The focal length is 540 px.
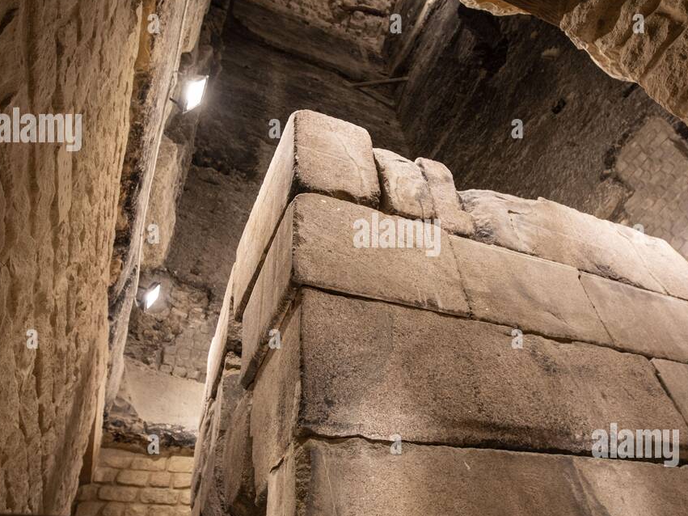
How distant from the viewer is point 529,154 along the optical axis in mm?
9711

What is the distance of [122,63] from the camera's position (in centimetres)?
258

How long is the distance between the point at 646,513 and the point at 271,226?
232 cm

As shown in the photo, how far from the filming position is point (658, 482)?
2.36m

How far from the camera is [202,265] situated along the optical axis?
9412 millimetres

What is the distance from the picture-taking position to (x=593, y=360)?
9.23 ft

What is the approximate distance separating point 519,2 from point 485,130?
9.24 metres

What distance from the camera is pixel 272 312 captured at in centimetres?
256

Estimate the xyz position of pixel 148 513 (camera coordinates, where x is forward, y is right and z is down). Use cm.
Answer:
(568, -199, 264)

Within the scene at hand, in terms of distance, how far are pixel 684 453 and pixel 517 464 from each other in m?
1.12

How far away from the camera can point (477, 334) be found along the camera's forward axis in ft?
8.61

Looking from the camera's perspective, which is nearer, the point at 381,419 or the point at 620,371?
the point at 381,419

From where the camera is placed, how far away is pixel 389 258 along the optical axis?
9.06ft

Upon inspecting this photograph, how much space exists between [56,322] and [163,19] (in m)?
1.92

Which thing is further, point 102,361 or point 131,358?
point 131,358

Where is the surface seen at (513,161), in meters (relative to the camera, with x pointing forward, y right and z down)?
(10.11, 3.29, -1.86)

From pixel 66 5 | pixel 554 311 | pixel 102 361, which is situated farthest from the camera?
pixel 102 361

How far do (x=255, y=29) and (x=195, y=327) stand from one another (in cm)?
767

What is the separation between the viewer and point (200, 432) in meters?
4.47

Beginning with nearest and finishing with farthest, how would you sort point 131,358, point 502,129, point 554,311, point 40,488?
point 40,488 < point 554,311 < point 131,358 < point 502,129

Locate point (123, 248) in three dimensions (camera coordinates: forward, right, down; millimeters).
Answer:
(3747, -1452, -58)

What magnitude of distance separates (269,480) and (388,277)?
3.50ft
